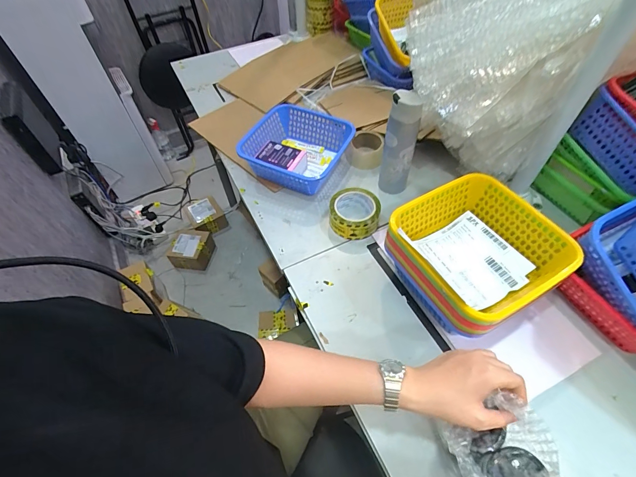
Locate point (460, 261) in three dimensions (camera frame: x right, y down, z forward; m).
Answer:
(0.245, 0.039, 0.568)

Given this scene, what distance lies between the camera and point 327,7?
1.266m

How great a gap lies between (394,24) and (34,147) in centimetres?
124.9

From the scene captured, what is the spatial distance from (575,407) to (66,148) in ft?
5.843

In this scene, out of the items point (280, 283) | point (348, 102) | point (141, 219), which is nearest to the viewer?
point (348, 102)

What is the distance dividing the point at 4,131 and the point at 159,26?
833 millimetres

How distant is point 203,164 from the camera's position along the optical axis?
2018mm

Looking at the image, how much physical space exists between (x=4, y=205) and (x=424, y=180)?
1036mm

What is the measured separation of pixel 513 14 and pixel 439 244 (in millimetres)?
354

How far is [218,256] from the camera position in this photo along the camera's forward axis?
63.47 inches

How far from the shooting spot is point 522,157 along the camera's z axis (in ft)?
2.041

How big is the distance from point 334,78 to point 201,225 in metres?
0.916

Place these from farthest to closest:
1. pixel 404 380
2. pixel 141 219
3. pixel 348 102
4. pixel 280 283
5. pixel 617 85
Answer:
pixel 141 219 > pixel 280 283 > pixel 348 102 > pixel 617 85 > pixel 404 380

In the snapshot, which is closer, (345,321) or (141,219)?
(345,321)

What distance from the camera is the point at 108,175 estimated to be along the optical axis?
5.333ft

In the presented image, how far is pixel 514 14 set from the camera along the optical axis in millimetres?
462

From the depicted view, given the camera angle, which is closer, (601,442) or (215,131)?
(601,442)

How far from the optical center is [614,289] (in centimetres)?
49.9

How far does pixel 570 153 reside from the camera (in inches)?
25.39

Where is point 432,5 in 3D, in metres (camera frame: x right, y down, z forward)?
(0.209, -0.426, 0.607)

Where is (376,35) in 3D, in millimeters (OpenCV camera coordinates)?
(174, -604, 986)

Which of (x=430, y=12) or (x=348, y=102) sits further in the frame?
(x=348, y=102)

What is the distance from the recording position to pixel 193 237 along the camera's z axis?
1505mm
